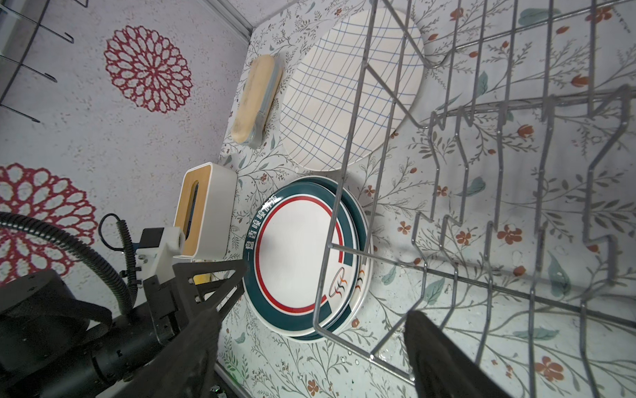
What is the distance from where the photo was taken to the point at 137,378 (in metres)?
0.06

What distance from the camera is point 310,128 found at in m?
0.39

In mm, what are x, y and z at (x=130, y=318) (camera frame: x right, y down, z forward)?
(-186, 111, 230)

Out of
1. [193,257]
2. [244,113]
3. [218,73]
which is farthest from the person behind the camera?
[218,73]

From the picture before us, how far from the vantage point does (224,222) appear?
461 mm

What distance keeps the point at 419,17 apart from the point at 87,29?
1.951 ft

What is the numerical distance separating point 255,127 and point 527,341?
1.489 ft

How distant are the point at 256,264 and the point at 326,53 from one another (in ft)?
1.18

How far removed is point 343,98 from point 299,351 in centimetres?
34.8

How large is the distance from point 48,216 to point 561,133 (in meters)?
0.74

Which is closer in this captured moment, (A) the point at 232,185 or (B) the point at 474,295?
(B) the point at 474,295

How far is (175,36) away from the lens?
1.792ft

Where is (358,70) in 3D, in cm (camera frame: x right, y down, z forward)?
(6.2, -18.8, 35.7)

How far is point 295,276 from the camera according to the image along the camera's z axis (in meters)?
0.33

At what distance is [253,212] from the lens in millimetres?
438

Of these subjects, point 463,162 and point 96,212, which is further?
point 96,212

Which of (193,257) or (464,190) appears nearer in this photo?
(464,190)

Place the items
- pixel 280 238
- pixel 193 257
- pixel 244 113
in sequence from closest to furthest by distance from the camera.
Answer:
pixel 280 238
pixel 193 257
pixel 244 113

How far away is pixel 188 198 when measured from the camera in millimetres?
489

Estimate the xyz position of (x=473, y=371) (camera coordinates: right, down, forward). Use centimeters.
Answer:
(4.2, 4.4, 6.5)

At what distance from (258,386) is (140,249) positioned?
0.25 meters

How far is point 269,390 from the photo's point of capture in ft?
1.08

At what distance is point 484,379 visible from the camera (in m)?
0.06
